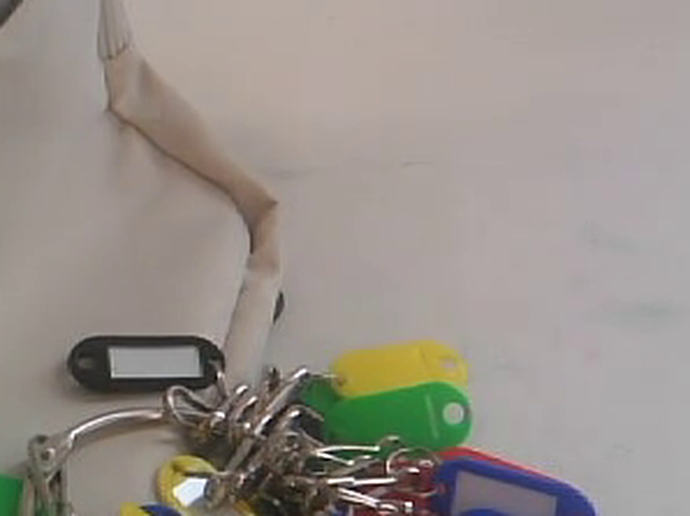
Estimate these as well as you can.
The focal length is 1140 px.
the depth at the spot at x=355, y=401? -> 35.6 cm
Which one is closer up, the spot at x=677, y=327 or the spot at x=35, y=392? -> The spot at x=35, y=392
Checking: how far is the spot at x=75, y=489 from my camera right now? -> 30.4 cm
For this image, determine the depth of the spot at x=350, y=482. -> 32.6 cm
Okay, the spot at x=63, y=269 versus the spot at x=681, y=149: which one's closer to the camera? -> The spot at x=63, y=269
Straight-line distance, the spot at x=355, y=401 to the spot at x=35, y=392? -> 9.8 cm
